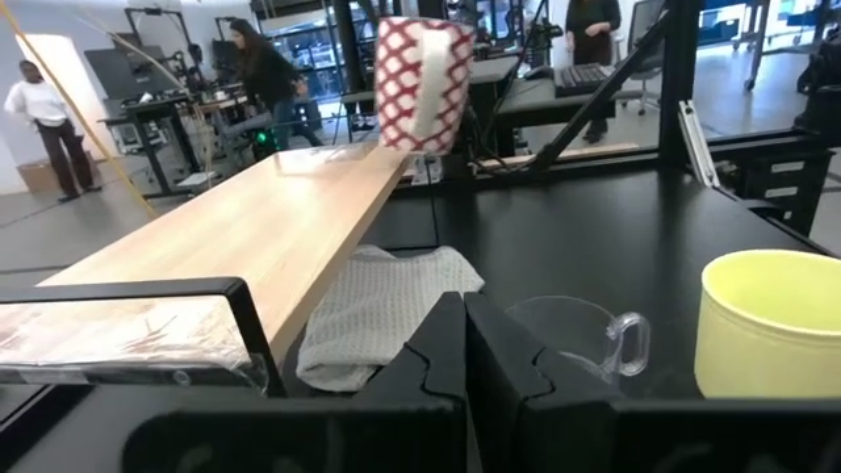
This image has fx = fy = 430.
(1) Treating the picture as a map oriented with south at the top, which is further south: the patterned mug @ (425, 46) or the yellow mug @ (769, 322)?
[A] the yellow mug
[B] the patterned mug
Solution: B
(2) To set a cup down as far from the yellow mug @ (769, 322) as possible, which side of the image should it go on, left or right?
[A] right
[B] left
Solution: B
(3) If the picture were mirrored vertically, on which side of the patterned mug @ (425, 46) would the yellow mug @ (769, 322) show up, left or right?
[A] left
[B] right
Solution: B
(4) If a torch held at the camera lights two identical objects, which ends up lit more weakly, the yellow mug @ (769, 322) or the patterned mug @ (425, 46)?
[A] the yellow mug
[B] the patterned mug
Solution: B
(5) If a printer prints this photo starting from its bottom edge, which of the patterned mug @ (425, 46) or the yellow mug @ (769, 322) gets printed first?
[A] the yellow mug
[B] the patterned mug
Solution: A
